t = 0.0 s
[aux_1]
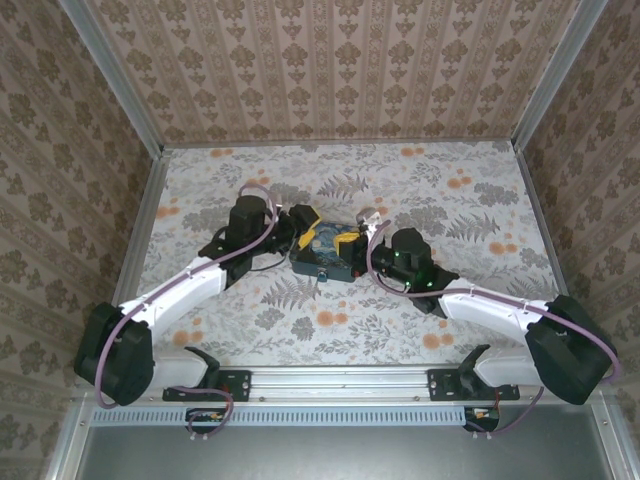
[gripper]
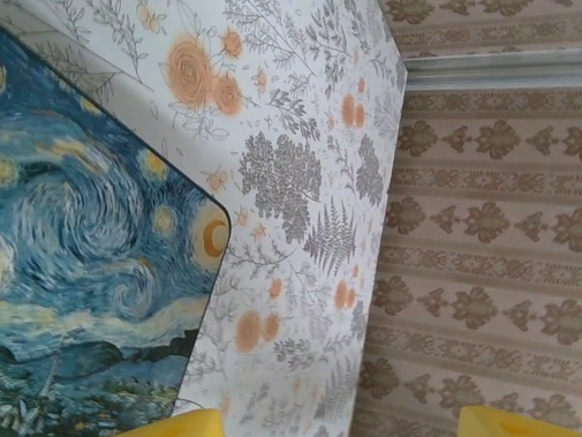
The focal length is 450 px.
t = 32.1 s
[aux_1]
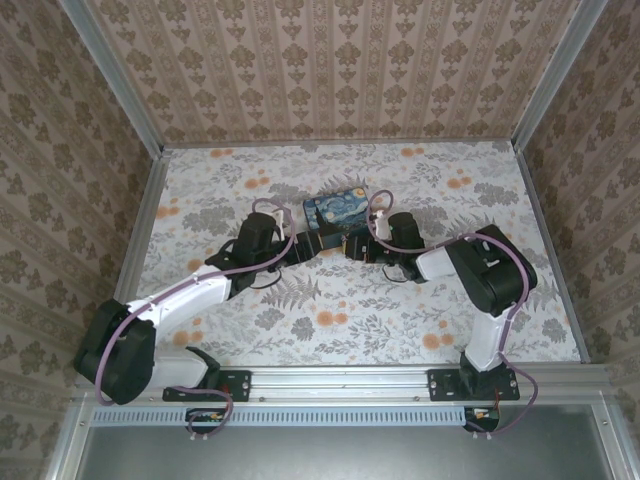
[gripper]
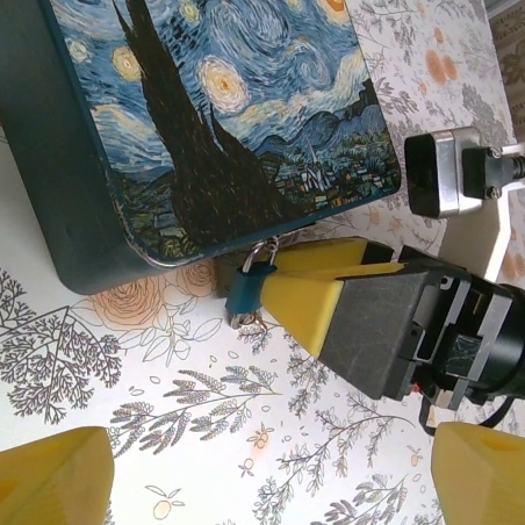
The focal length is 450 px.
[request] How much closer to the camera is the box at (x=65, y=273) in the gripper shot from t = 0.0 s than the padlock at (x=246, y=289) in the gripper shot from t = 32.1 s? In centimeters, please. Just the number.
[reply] 6.9
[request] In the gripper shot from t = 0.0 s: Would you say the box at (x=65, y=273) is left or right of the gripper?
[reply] left
